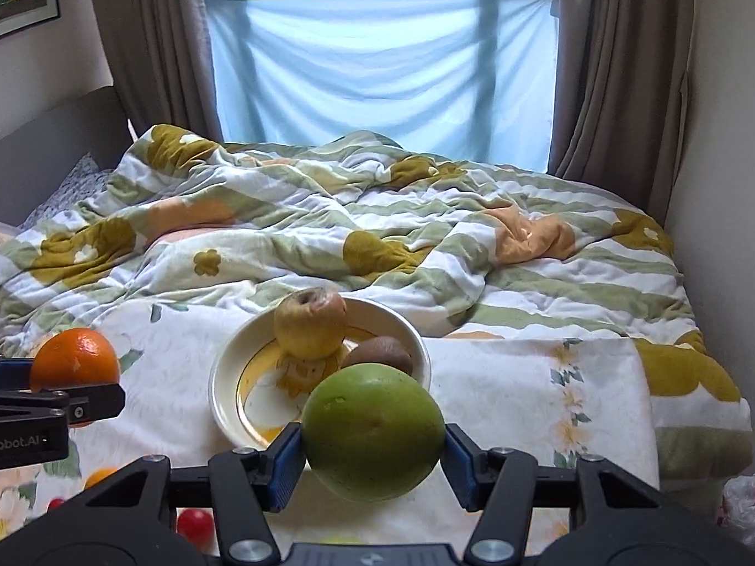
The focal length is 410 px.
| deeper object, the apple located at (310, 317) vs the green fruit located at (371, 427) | The apple |
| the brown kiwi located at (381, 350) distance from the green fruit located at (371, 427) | 0.242 m |
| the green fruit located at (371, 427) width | 0.043 m |
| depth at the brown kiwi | 0.357 m |
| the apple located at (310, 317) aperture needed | 0.068 m |
